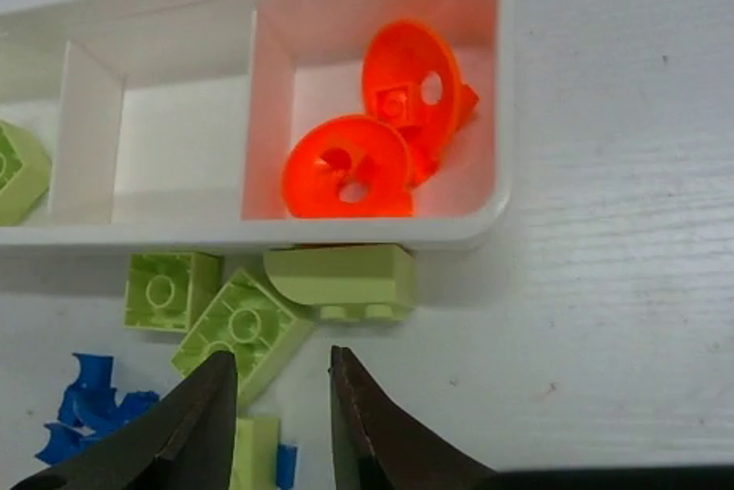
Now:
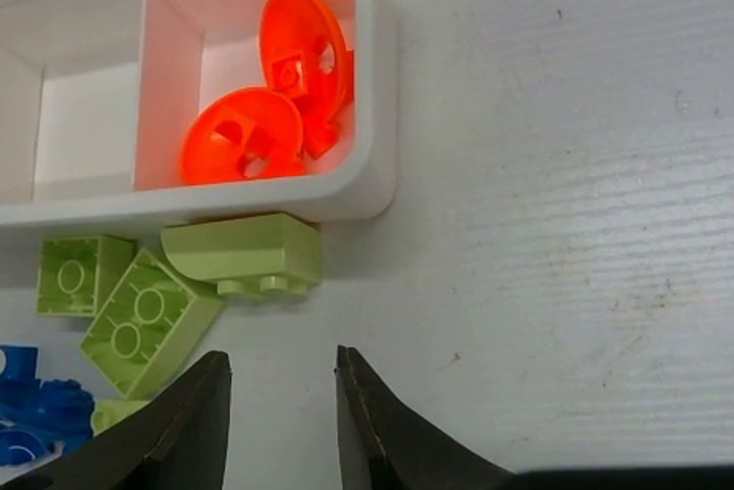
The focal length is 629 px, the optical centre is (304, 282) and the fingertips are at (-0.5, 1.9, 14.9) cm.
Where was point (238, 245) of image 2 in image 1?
[345, 273]
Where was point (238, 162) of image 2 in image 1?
[336, 185]
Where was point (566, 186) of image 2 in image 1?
[667, 228]
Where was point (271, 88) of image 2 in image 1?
[375, 116]
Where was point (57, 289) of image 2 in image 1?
[146, 303]
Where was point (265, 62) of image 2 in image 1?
[367, 90]
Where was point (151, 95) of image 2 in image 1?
[259, 119]
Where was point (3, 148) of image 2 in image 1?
[90, 159]
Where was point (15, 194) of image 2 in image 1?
[100, 205]
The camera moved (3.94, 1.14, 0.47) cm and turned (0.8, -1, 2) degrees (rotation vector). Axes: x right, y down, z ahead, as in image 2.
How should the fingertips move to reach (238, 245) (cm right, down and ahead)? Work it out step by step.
Match in image 1: (345, 273)
Lens distortion: small
Corrected for the turn = (345, 273) rotated by (-0.8, 1, -2) degrees = (356, 280)
Parallax in x = 356 − 238 = 118 px
Pixels from centre = 356 − 304 = 52 px
Depth = (focal length × move right − pixels from centre × move ahead) / parallax = (629 × 3.94 − 52 × 0.47) / 118 = (2478.26 − 24.44) / 118 = 2453.82 / 118 = 20.8 cm
Right of the camera = (x − centre x) × depth / focal length = (238 − 304) × 20.8 / 629 = -2.2 cm
Down from the camera = (y − centre y) × depth / focal length = (245 − 282) × 20.8 / 629 = -1.2 cm
From the fingertips = (right, down, depth) − fingertips = (-2.2, -1.2, 20.8) − (-0.5, 1.9, 14.9) = (-1.7, -3.1, 5.9) cm
Between the fingers? no
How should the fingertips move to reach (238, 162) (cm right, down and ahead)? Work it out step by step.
Match in image 1: (336, 185)
Lens distortion: small
Corrected for the turn = (336, 185) rotated by (-0.8, 1, -2) degrees = (344, 193)
Parallax in x = 344 − 238 = 106 px
Pixels from centre = 344 − 304 = 40 px
Depth = (focal length × move right − pixels from centre × move ahead) / parallax = (629 × 3.94 − 40 × 0.47) / 106 = (2478.26 − 18.8) / 106 = 2459.46 / 106 = 23.2 cm
Right of the camera = (x − centre x) × depth / focal length = (238 − 304) × 23.2 / 629 = -2.4 cm
Down from the camera = (y − centre y) × depth / focal length = (162 − 282) × 23.2 / 629 = -4.4 cm
From the fingertips = (right, down, depth) − fingertips = (-2.4, -4.4, 23.2) − (-0.5, 1.9, 14.9) = (-1.9, -6.3, 8.3) cm
Between the fingers? no
